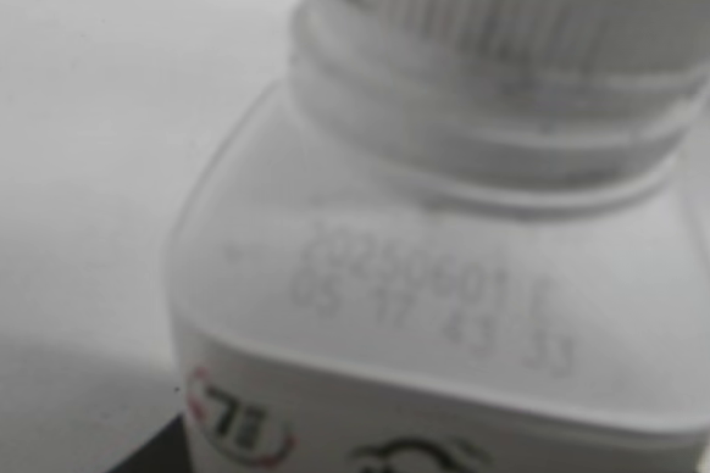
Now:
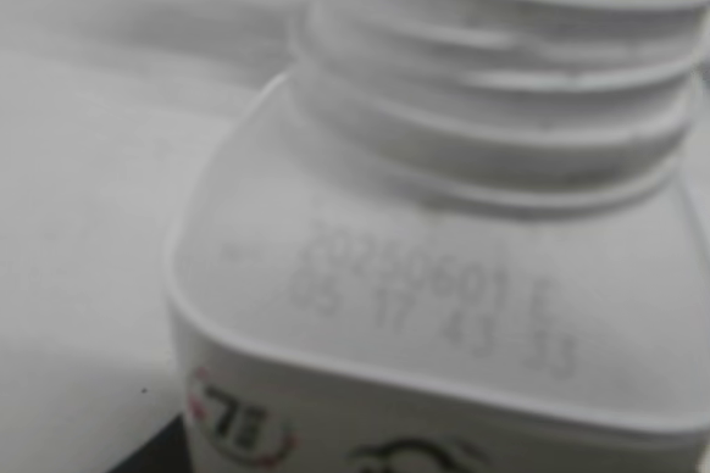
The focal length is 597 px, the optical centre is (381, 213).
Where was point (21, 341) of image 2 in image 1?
[55, 342]
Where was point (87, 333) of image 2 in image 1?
[118, 334]
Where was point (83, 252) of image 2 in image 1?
[114, 255]
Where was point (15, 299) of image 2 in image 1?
[49, 300]
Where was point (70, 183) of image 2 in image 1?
[101, 187]
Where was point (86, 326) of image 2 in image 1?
[117, 327]
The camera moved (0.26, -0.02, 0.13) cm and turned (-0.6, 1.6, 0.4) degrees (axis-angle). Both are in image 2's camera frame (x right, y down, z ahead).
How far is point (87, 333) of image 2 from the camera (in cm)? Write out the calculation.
Same point in image 1: (118, 334)
Lens distortion: small
Corrected for the turn = (118, 334) rotated by (0.6, -1.6, -0.4) degrees = (99, 331)
Shift in x = 99 − 87 = 12 px
Pixels from centre = 99 − 381 = -282 px
Depth = (focal length × move right − pixels from centre × move ahead) ÷ shift = (597 × 0.26 − (-282) × 0.13) ÷ 12 = (155.22 − (-36.66)) ÷ 12 = 191.88 ÷ 12 = 16.0 cm
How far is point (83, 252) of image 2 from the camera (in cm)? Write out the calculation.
Same point in image 1: (114, 255)
Lens distortion: small
Corrected for the turn = (114, 255) rotated by (0.6, -1.6, -0.4) degrees = (94, 251)
Shift in x = 94 − 83 = 11 px
Pixels from centre = 94 − 381 = -287 px
Depth = (focal length × move right − pixels from centre × move ahead) ÷ shift = (597 × 0.26 − (-287) × 0.13) ÷ 11 = (155.22 − (-37.31)) ÷ 11 = 192.53 ÷ 11 = 17.5 cm
